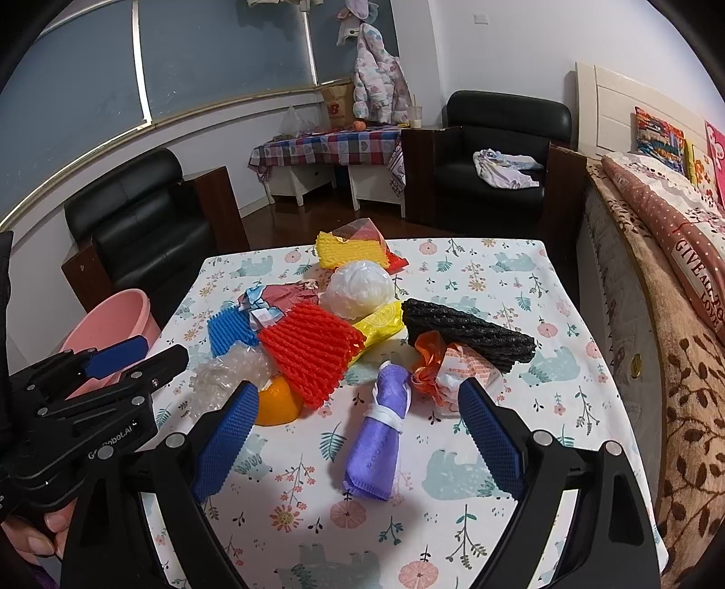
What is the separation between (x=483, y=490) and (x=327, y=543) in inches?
4.20

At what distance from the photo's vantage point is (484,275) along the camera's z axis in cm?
31.2

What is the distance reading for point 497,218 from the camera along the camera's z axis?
115.0 cm

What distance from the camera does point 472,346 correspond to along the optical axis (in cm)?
17.3

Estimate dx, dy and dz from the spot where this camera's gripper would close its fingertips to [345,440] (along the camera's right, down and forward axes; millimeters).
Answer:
(-11, 61, 58)

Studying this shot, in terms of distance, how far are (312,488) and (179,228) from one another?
1368 millimetres

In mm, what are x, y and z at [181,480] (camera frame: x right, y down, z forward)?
(-48, 46, 52)

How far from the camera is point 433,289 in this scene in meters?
0.305

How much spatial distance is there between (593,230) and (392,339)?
0.982 metres

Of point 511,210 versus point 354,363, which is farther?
point 511,210

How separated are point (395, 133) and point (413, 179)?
0.276 meters

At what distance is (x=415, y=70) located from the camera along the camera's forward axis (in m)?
1.354

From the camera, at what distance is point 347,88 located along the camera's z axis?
146.5 centimetres

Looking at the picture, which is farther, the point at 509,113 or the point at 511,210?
the point at 509,113

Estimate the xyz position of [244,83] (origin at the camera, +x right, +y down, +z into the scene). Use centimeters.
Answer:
(-89.2, -173.6, 149.9)

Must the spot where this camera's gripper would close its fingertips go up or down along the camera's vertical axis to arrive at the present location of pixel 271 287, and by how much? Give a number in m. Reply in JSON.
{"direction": "up", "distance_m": 0.056}

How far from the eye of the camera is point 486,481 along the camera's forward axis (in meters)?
0.146

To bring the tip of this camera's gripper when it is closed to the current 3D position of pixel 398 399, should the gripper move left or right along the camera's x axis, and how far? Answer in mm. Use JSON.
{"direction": "right", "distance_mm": 24}

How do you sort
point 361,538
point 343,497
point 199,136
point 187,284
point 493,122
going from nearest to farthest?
point 361,538
point 343,497
point 187,284
point 493,122
point 199,136

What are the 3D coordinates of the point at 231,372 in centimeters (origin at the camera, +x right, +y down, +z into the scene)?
(-10.3, 5.2, 20.2)

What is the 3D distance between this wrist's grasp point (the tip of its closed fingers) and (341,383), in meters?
0.104

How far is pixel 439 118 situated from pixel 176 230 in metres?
1.751

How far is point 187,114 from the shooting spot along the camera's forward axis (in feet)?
4.163

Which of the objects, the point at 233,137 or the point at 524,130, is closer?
the point at 524,130

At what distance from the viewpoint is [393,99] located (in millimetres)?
1502

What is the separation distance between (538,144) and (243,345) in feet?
5.637

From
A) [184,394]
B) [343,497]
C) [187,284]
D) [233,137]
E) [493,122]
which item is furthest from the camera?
[233,137]
